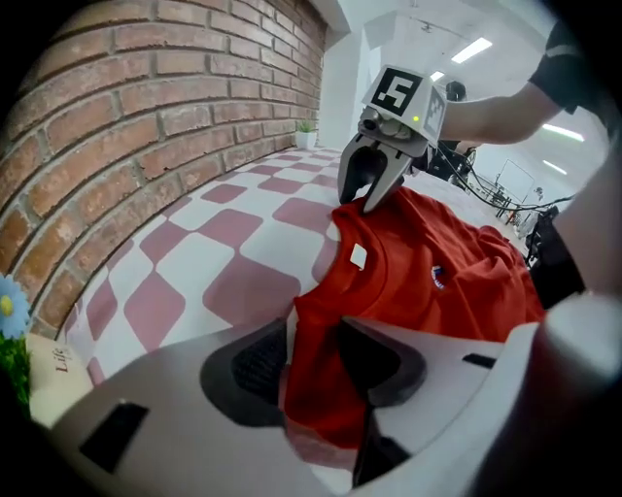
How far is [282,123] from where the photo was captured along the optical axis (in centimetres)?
44.4

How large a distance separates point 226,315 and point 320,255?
110 millimetres

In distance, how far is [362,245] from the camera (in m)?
0.170

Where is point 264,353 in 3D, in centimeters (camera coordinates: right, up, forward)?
(-2.4, -5.4, 6.3)

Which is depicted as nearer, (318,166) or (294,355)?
(294,355)

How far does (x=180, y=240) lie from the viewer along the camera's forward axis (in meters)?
0.161

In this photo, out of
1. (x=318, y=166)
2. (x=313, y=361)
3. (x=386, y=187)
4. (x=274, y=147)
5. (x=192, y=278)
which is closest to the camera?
(x=313, y=361)

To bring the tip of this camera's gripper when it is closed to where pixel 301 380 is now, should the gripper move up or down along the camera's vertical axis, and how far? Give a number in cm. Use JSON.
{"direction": "down", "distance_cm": 5.4}

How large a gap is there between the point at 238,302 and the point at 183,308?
5.7 cm

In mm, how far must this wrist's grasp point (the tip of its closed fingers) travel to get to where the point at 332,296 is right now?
18

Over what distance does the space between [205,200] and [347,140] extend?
0.857m

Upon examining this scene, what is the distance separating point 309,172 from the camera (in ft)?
1.117

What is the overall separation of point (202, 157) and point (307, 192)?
247 millimetres

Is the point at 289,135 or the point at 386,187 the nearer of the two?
the point at 386,187

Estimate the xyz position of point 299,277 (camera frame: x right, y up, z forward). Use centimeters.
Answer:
(-1.2, -3.0, 14.2)

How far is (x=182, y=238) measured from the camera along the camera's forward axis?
16.3cm

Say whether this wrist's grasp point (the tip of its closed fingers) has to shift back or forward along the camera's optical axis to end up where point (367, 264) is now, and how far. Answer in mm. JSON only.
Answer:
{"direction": "forward", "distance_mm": 41}

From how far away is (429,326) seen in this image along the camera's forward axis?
0.102 metres

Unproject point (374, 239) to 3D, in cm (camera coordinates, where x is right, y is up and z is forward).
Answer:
(7.7, 1.0, 17.2)

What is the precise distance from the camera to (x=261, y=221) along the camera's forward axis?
0.643 ft

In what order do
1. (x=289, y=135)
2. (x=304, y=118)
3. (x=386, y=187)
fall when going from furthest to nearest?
(x=304, y=118)
(x=289, y=135)
(x=386, y=187)

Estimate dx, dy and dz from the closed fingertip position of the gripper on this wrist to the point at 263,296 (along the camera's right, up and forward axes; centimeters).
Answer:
(-5.2, 0.9, 1.5)

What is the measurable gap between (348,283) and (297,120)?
713 mm

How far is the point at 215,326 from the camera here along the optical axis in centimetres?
10.1

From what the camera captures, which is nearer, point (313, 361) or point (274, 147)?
point (313, 361)

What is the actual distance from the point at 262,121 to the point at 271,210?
0.372 m

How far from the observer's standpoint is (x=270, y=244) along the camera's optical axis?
16.9 cm
